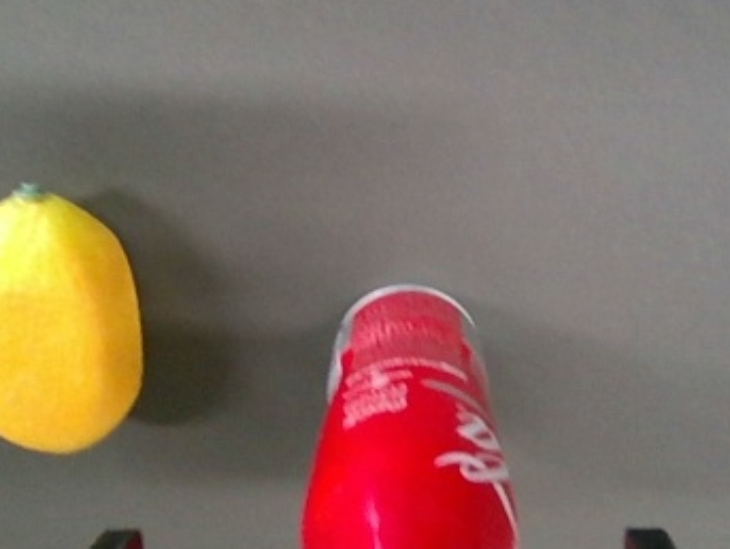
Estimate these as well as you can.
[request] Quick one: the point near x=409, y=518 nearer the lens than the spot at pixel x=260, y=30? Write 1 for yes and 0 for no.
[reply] 1
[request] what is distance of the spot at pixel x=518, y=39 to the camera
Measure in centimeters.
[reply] 24.7 cm
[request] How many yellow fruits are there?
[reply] Just one
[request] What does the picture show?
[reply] A yellow, lemon-like fruit and a red can with white lettering lie on a plain grey surface, with two dark gripper tips at the bottom edge.
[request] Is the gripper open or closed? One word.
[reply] Open
